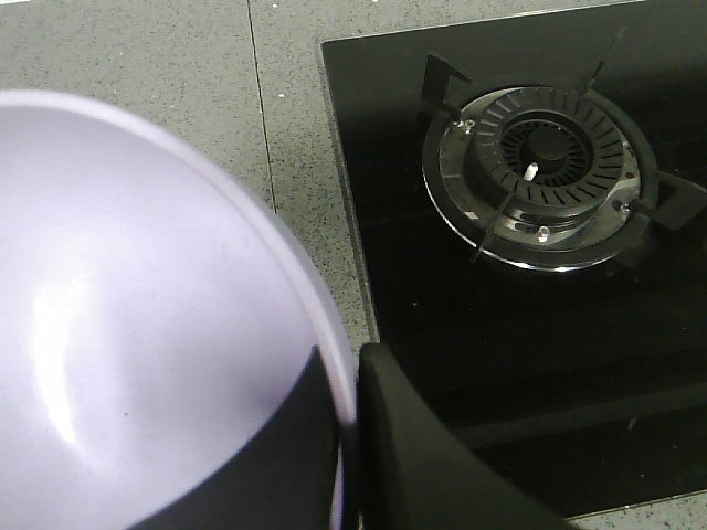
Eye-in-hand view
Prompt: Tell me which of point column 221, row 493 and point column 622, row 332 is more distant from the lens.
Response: Point column 622, row 332.

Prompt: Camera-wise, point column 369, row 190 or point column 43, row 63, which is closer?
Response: Point column 369, row 190.

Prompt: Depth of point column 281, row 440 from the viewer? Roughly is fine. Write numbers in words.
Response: Eight centimetres.

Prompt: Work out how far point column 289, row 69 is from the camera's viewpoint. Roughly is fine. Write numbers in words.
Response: Forty-nine centimetres.

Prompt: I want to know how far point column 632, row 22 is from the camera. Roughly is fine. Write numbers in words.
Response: Fifty-one centimetres.

